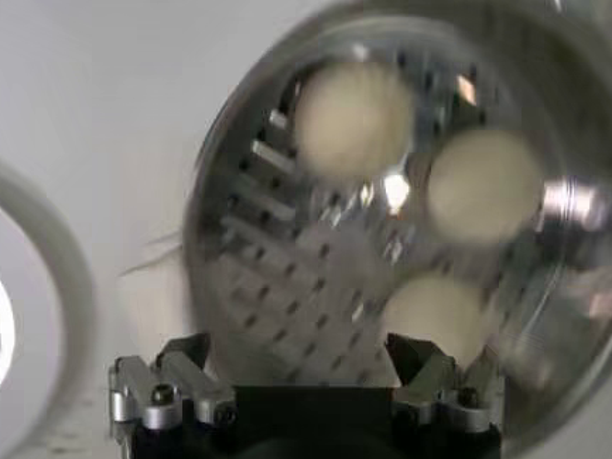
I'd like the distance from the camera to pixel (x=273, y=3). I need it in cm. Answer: 43.0
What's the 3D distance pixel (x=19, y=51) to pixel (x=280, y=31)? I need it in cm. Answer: 23.3
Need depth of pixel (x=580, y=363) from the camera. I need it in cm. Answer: 31.6
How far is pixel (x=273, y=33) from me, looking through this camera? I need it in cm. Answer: 43.5
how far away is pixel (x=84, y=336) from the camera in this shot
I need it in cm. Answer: 44.4
